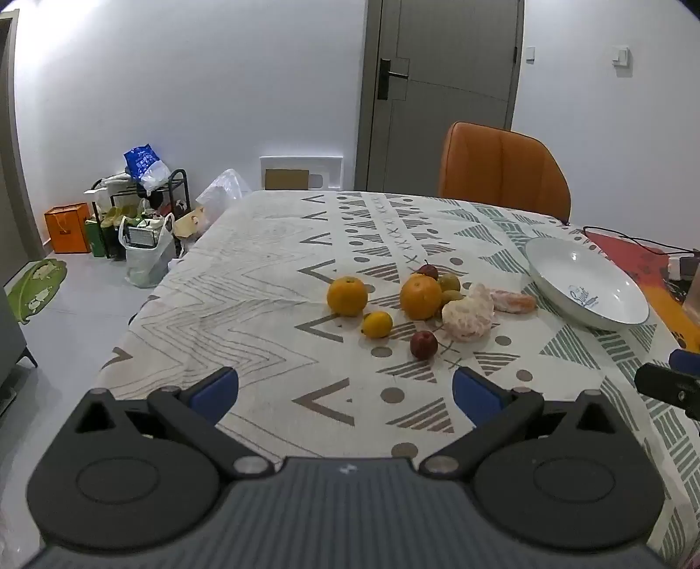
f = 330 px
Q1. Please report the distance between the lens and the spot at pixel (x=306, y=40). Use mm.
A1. 1329 mm

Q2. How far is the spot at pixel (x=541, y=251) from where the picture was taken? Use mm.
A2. 418 mm

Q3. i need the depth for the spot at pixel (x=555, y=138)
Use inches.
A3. 47.8 in

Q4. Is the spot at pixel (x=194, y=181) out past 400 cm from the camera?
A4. no

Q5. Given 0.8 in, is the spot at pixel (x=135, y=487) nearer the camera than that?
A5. no

